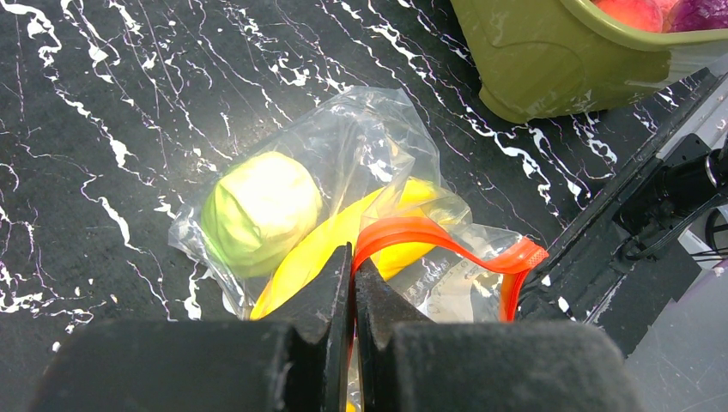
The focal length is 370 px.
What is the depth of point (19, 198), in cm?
31.2
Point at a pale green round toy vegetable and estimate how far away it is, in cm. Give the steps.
Position in the image: (261, 208)
Endpoints: (223, 177), (295, 245)
Size in pixels = √((295 − 223)² + (245 − 177)²) = 99 px
Actual size ≈ 7.0 cm
Depth = focal length × actual size / size in pixels = 370 × 7.0 / 99 = 26.2 cm
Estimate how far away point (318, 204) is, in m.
0.282
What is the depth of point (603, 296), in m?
0.401
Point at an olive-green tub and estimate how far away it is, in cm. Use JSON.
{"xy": [565, 63], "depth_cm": 33.8}
